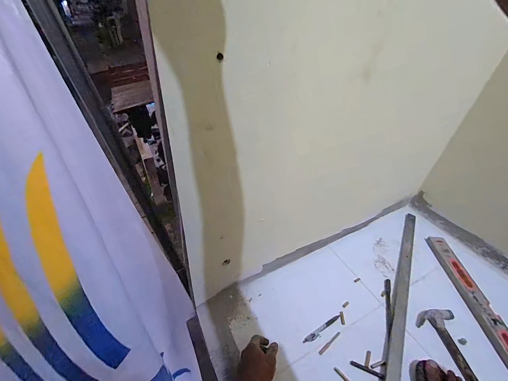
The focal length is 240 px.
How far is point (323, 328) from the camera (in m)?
0.695
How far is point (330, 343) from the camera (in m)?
0.670
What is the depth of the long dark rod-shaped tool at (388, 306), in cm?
75.8
